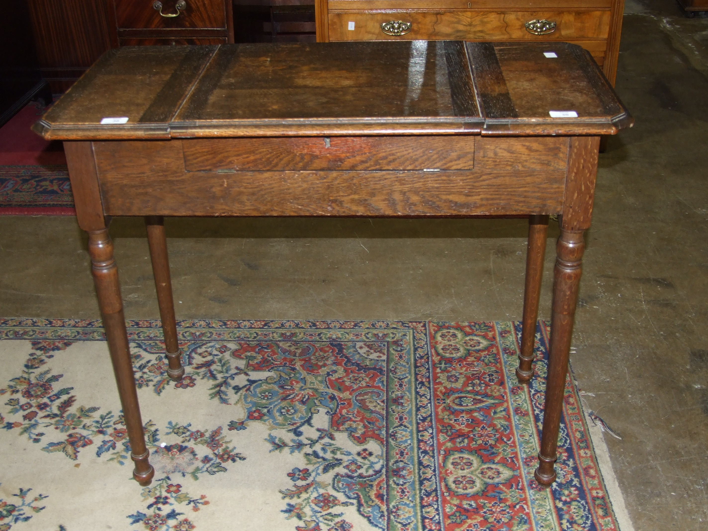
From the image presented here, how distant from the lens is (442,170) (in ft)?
5.51

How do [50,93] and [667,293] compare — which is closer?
[667,293]

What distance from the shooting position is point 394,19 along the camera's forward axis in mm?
3404

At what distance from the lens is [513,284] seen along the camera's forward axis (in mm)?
2951

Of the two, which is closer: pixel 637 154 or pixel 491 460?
pixel 491 460

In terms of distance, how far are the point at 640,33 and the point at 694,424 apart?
4.42 metres

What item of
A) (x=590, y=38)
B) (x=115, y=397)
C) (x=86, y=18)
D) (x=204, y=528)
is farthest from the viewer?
(x=86, y=18)

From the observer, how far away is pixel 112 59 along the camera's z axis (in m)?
2.03

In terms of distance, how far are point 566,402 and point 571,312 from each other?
0.65 metres

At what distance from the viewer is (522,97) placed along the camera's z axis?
171 centimetres

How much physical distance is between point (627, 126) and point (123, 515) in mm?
1544

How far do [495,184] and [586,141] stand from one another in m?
0.21

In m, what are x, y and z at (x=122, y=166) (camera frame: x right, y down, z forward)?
(-0.50, -0.22, 1.70)

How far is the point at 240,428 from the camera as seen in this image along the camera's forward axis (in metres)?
2.29

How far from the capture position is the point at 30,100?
4598mm

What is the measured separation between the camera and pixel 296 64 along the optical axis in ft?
6.54

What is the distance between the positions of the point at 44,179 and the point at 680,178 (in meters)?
3.07

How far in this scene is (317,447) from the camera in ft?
7.24

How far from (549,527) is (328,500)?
565mm

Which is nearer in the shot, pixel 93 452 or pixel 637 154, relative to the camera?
pixel 93 452

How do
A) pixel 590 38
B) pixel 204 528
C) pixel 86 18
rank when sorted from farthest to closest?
pixel 86 18
pixel 590 38
pixel 204 528

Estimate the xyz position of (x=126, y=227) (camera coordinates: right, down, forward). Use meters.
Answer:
(-0.99, -0.17, 3.40)

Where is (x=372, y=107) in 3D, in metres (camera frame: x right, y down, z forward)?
(0.04, -0.34, 1.68)
